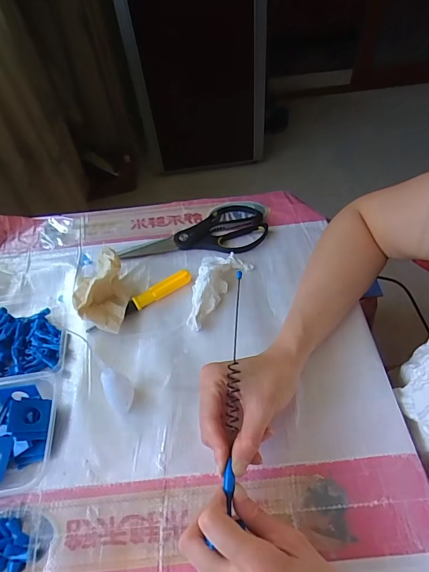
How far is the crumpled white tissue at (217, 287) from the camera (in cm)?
46.7
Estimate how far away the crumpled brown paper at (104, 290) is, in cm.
45.7
